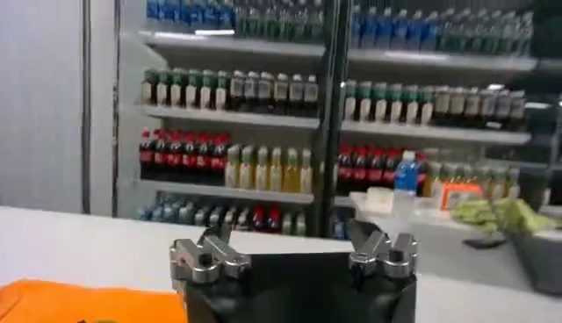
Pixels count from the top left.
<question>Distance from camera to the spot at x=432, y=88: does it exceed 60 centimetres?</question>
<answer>Yes.</answer>
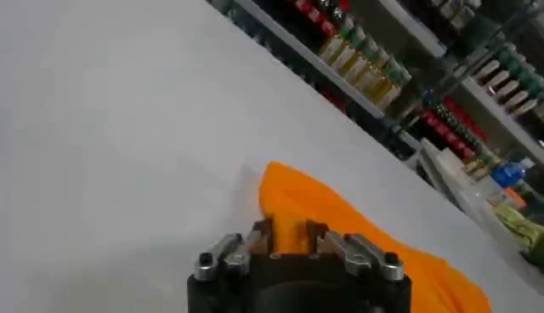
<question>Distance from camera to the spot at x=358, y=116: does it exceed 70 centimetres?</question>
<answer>Yes.</answer>
